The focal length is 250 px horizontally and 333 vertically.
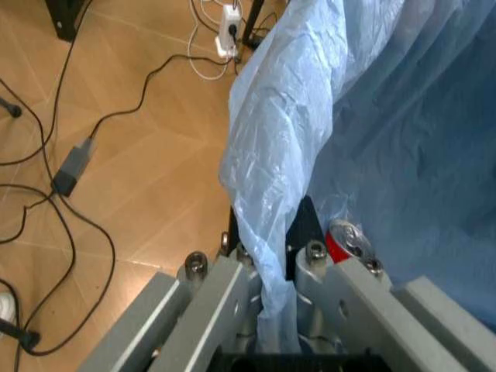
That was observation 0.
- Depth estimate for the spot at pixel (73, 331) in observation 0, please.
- 71.0 cm
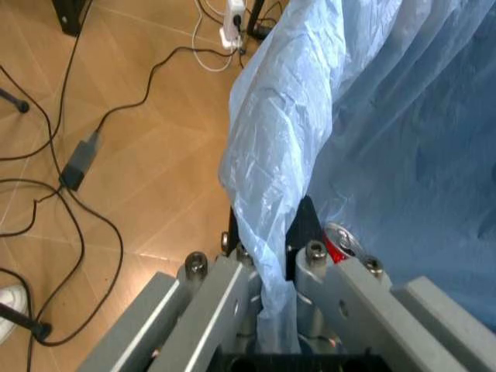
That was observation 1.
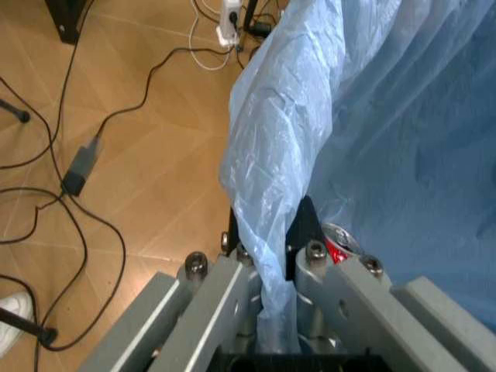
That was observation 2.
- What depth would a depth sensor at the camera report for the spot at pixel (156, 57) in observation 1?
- 108.7 cm
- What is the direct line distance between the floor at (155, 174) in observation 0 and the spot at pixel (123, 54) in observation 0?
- 45.7 cm
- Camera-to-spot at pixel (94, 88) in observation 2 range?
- 98.8 cm
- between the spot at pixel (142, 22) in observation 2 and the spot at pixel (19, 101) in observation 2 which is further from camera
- the spot at pixel (142, 22) in observation 2
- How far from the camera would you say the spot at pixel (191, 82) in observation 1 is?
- 109.0 cm
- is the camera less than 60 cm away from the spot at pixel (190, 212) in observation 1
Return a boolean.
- false
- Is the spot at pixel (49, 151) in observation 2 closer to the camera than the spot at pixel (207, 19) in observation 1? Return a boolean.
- true
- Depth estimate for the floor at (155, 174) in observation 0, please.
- 93.0 cm
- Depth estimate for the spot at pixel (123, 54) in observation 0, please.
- 107.1 cm
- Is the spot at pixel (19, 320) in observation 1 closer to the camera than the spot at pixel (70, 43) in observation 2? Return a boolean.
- true
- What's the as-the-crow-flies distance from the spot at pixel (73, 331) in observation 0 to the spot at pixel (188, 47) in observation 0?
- 95.3 cm
